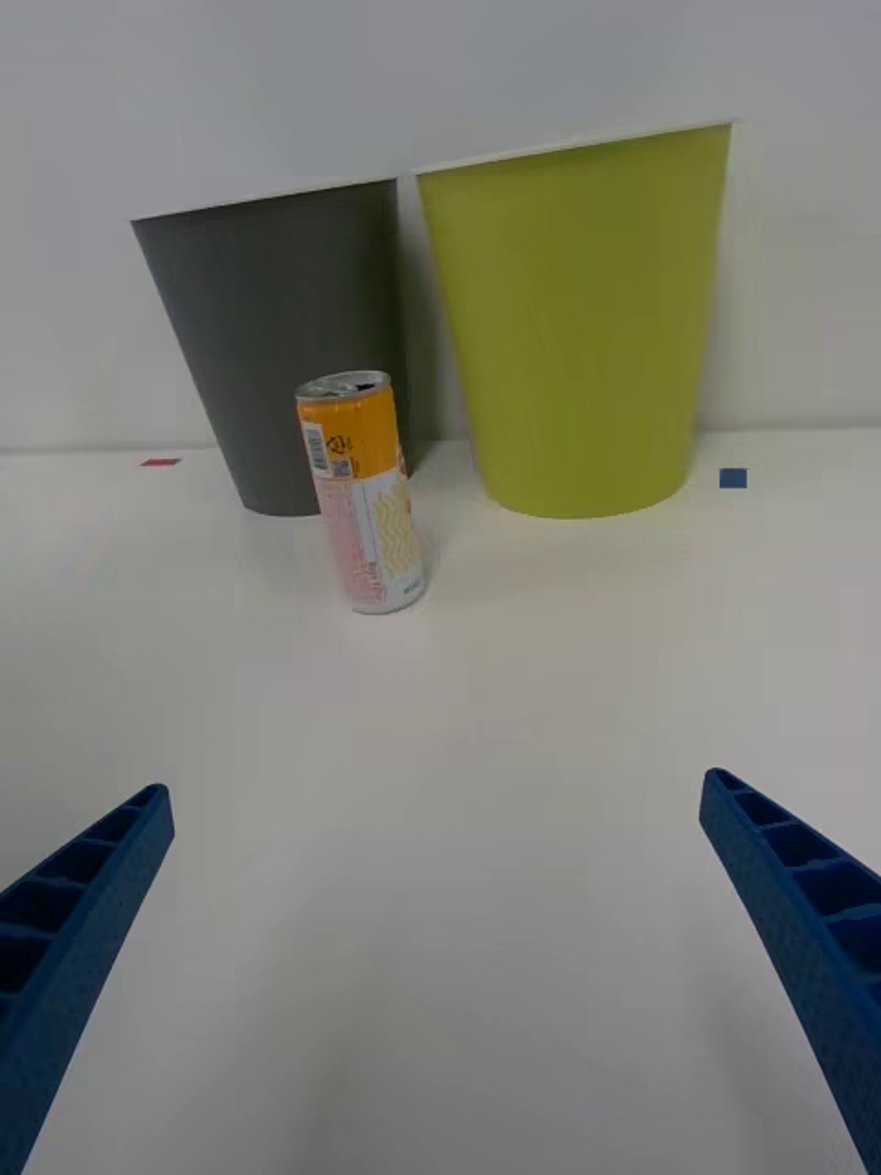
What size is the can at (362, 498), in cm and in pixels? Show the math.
Physical span ≈ 14.3 cm
Edges: (339, 372), (383, 614)
Apparent span = sqrt((383 - 339)^2 + (614 - 372)^2) = 246 px
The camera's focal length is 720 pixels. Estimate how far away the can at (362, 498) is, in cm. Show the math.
Depth = focal length * physical span / apparent span = 720 * 14.3 / 246 = 41.9 cm
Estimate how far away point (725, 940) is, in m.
0.229
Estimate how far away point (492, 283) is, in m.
0.435
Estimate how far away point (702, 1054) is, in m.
0.202
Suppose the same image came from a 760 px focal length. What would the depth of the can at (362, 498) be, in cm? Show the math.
Depth = focal length * physical span / apparent span = 760 * 14.3 / 246 = 44.2 cm
